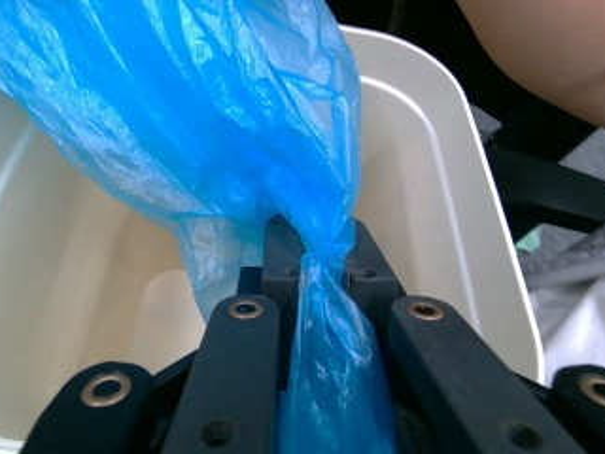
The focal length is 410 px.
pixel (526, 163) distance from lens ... 51.6 cm.
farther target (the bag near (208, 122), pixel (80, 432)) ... The bag near (208, 122).
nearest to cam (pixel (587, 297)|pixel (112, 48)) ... Pixel (112, 48).
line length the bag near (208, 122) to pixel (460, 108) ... 11.4 cm.
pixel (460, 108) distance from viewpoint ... 17.1 cm.
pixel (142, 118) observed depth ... 10.4 cm.
